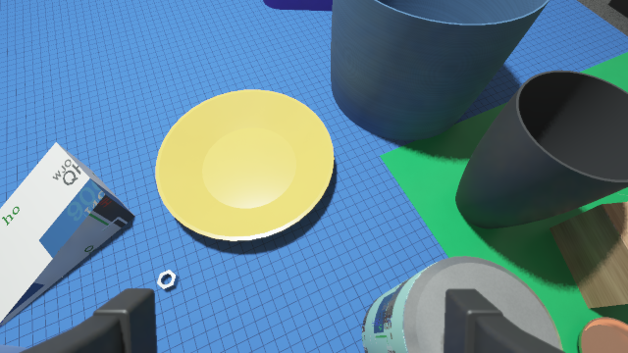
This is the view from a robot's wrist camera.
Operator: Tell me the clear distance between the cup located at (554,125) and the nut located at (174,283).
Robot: 245 mm.
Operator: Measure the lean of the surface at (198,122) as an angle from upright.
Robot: 58°.
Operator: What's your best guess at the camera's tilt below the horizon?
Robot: 62°.
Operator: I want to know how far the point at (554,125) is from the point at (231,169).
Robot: 272 mm.
